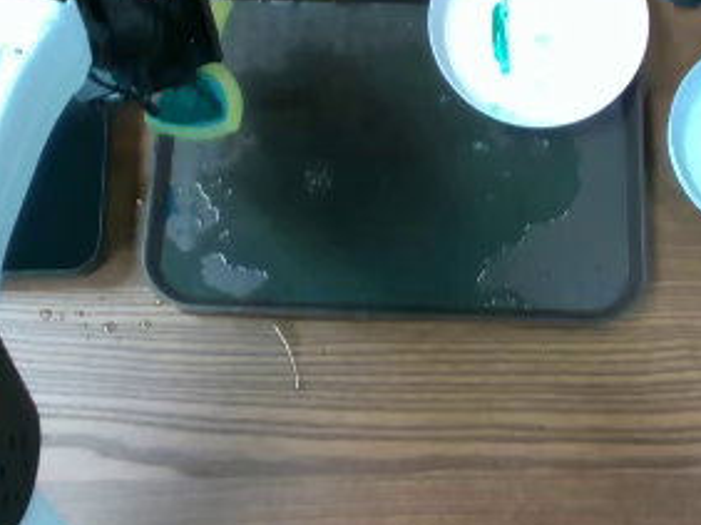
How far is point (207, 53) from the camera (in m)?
0.74
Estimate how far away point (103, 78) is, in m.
0.75
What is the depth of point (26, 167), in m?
0.53
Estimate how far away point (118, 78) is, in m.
0.75
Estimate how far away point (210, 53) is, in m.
0.74
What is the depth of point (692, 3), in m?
0.78
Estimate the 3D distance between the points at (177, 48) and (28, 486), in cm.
33.1
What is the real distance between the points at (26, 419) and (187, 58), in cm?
31.2
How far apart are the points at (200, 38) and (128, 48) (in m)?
0.07
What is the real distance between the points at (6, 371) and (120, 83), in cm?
31.7
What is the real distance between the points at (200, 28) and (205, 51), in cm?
1.5
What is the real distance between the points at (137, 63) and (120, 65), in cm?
1.3
